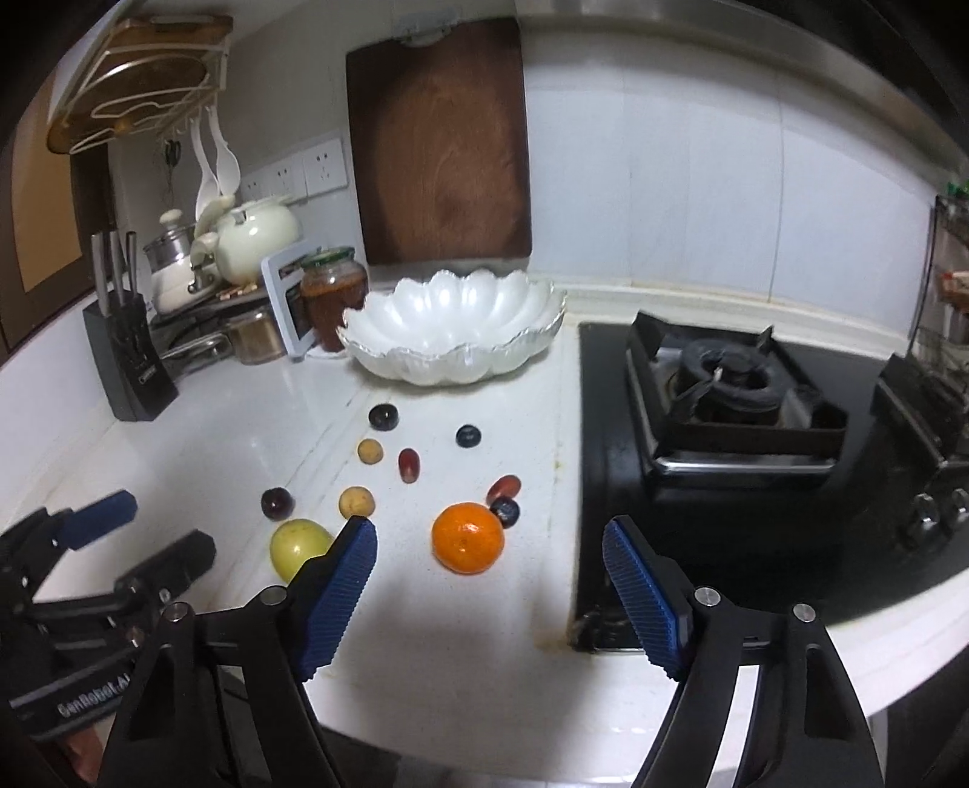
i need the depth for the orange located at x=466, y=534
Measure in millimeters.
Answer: Looks like 211 mm.
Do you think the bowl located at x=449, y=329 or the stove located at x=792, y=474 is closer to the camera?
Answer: The stove is closer.
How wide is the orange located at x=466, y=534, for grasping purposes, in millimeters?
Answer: It's about 44 mm across.
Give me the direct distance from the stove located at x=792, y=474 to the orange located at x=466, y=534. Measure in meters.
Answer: Approximately 0.279 m.
